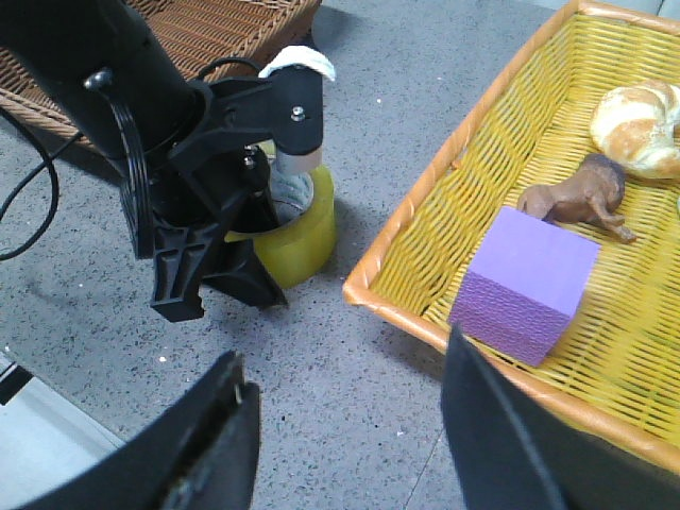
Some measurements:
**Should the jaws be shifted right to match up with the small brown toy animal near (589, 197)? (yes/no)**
Yes

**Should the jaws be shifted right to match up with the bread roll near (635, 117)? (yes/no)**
Yes

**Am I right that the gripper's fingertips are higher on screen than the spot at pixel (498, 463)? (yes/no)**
Yes

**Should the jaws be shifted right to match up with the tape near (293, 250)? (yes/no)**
No

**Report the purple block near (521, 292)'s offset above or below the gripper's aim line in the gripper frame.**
Down by 5.4 cm

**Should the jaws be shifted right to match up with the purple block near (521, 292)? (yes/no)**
Yes

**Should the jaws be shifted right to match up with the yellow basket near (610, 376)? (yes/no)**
Yes

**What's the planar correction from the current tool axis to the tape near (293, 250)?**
Left by 3.4 cm, then down by 5.8 cm

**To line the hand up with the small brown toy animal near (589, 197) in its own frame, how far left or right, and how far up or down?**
Right by 17.7 cm, then down by 3.2 cm

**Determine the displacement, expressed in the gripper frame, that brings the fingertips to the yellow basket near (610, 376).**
Right by 16.1 cm, then down by 11.7 cm, then forward by 17.3 cm

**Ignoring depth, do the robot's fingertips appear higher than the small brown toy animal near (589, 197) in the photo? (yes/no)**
No

